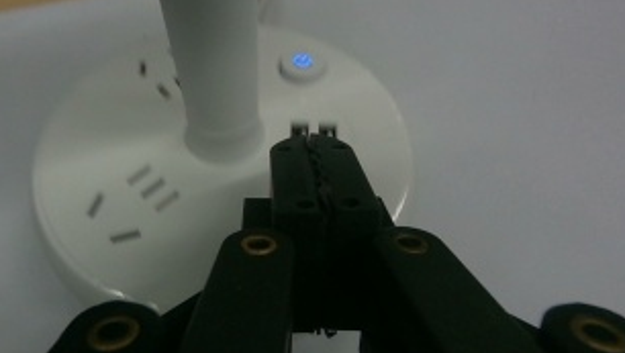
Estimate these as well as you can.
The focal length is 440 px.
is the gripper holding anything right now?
no, its jaws look closed with nothing visible between them.
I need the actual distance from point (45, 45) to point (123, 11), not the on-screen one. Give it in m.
0.042
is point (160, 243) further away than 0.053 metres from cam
Yes
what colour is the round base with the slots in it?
white
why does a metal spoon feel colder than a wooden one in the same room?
metal conducts heat away from your hand faster than wood does, so it feels colder even at the same temperature.
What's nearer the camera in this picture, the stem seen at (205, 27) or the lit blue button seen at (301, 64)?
stem
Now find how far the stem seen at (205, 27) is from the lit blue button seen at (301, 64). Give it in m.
0.063
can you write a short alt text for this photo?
a black gripper reaches over a round white power strip base with socket slots and a central post.
